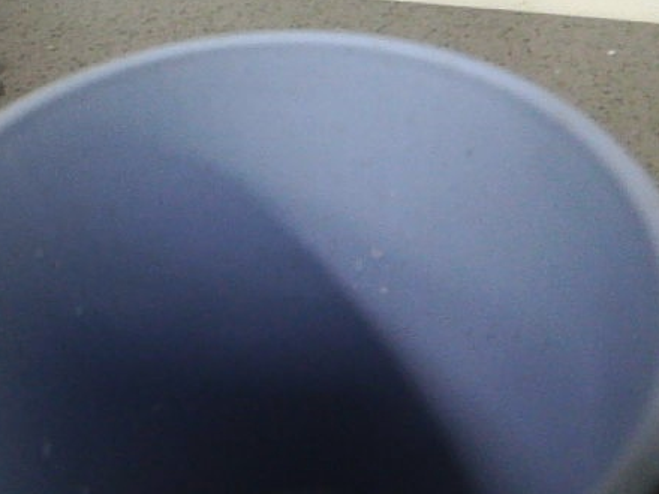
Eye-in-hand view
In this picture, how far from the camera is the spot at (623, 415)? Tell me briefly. Looks like 0.075 m.
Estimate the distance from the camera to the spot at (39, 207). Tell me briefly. Estimated at 0.092 m.
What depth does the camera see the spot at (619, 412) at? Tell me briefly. Estimated at 0.077 m.
